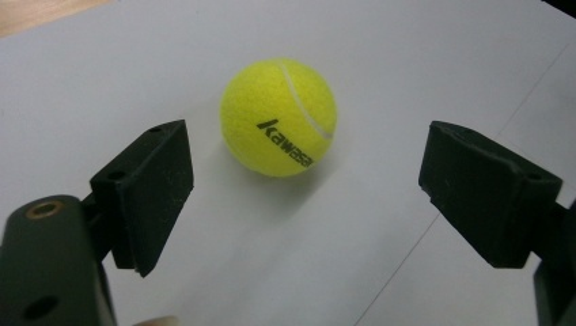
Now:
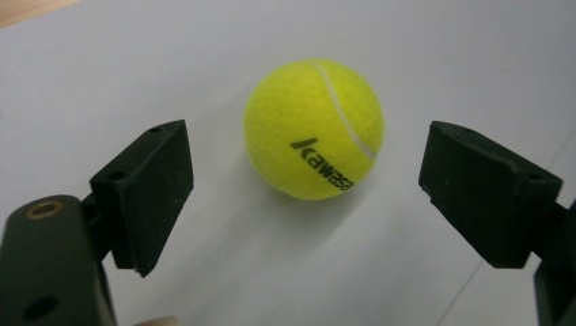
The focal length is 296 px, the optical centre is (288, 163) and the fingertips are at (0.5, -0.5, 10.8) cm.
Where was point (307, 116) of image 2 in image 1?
[269, 102]
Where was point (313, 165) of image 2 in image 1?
[275, 141]
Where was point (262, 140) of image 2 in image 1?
[234, 124]
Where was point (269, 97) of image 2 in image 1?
[239, 88]
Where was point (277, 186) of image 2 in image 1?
[249, 165]
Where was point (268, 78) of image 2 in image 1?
[239, 73]
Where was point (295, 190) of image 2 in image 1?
[263, 167]
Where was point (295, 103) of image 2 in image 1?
[260, 92]
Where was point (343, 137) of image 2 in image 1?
[298, 118]
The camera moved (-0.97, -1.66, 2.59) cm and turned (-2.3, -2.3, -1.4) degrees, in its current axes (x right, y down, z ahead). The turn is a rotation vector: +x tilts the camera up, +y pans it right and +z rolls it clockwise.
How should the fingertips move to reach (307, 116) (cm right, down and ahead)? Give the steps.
In image 1: (269, 102)
Lens distortion: small
Without the rotation = (269, 102) rotated by (2.3, 2.3, 1.4) degrees = (282, 89)
Shift in y = 89 - 116 = -27 px
Pixels from centre = 89 - 163 = -74 px
Depth = (focal length * move down - pixels from centre * move ahead) / shift = (296 * (-1.66) - (-74) * 2.59) / (-27) = (-491.36 - (-191.66)) / (-27) = -299.7 / (-27) = 11.1 cm
Right of the camera = (x - centre x) * depth / focal length = (307 - 288) * 11.1 / 296 = 0.7 cm
Down from the camera = (y - centre y) * depth / focal length = (116 - 163) * 11.1 / 296 = -1.8 cm
From the fingertips = (right, down, depth) - fingertips = (0.7, -1.8, 11.1) - (0.5, -0.5, 10.8) = (0.2, -1.3, 0.3) cm
Would the fingertips close on that exact spot? maybe
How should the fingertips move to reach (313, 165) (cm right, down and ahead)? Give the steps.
In image 1: (275, 141)
Lens distortion: small
Without the rotation = (275, 141) rotated by (2.3, 2.3, 1.4) degrees = (288, 129)
Shift in y = 129 - 165 = -36 px
Pixels from centre = 129 - 163 = -34 px
Depth = (focal length * move down - pixels from centre * move ahead) / shift = (296 * (-1.66) - (-34) * 2.59) / (-36) = (-491.36 - (-88.06)) / (-36) = -403.3 / (-36) = 11.2 cm
Right of the camera = (x - centre x) * depth / focal length = (313 - 288) * 11.2 / 296 = 0.9 cm
Down from the camera = (y - centre y) * depth / focal length = (165 - 163) * 11.2 / 296 = 0.1 cm
From the fingertips = (right, down, depth) - fingertips = (0.9, 0.1, 11.2) - (0.5, -0.5, 10.8) = (0.4, 0.6, 0.4) cm
Would the fingertips close on that exact spot? yes
